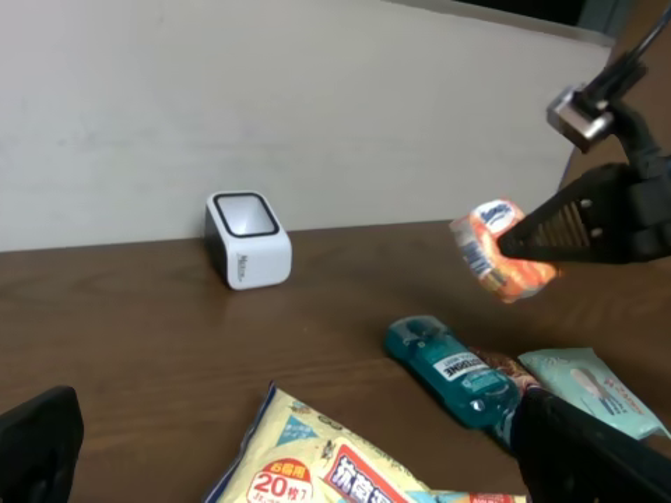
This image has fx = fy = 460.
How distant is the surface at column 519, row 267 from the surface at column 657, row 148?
approx. 114 mm
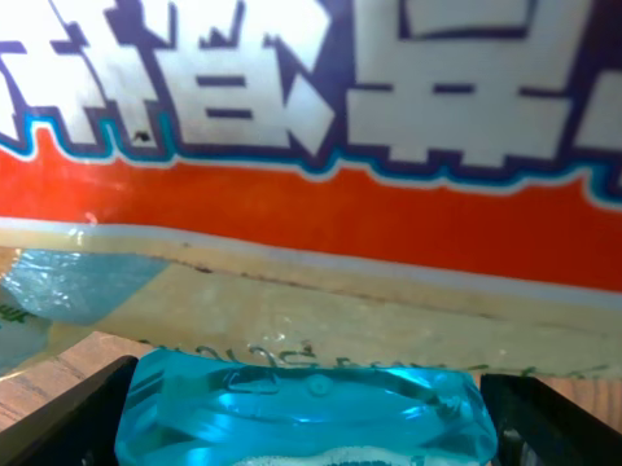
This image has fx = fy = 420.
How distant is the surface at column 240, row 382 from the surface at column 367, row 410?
approx. 23 mm
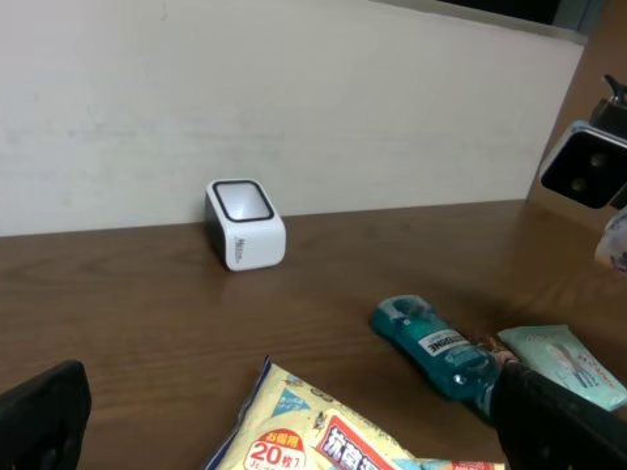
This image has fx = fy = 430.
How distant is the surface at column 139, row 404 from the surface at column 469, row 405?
approx. 312 mm
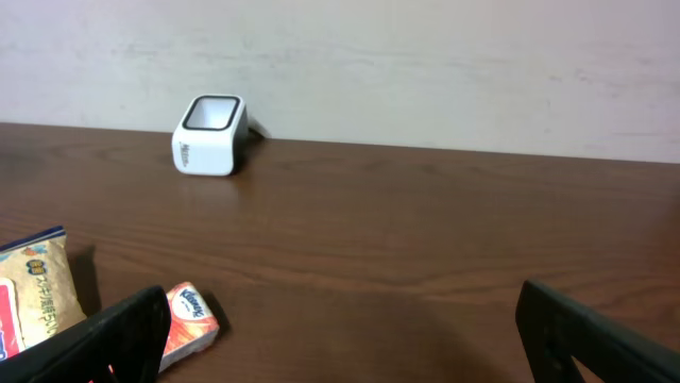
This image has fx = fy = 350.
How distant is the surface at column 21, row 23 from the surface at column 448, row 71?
approx. 705 mm
